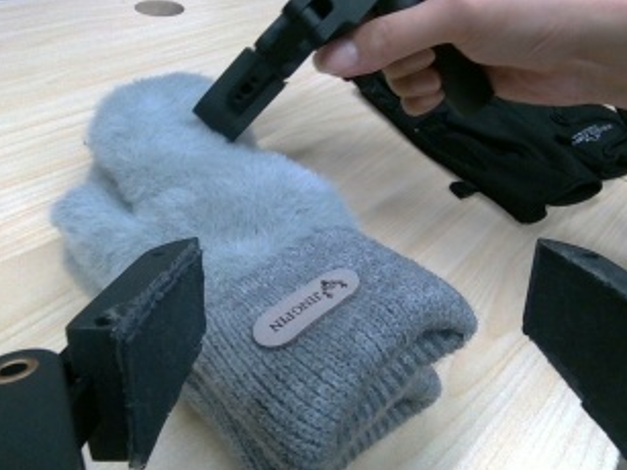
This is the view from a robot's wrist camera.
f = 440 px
<question>what depth is point (599, 268) at
[cm] Tell me briefly.</question>
<answer>7.9 cm or so.</answer>
<question>Identify the one closer to the camera: point (143, 66) or point (421, 15). Tell me briefly.</question>
<answer>Should be point (421, 15).</answer>
<question>Compute the depth of point (35, 315) in camera coordinates. [cm] Tell me briefly.</question>
<answer>Maybe 20.3 cm.</answer>
<question>What is the depth value of point (511, 197)? [cm] Tell me briefly.</question>
<answer>Maybe 28.7 cm.</answer>
<question>Give me the range from the camera to point (476, 137). [cm] Answer in a sentence.</question>
<answer>That's 33.6 cm.</answer>
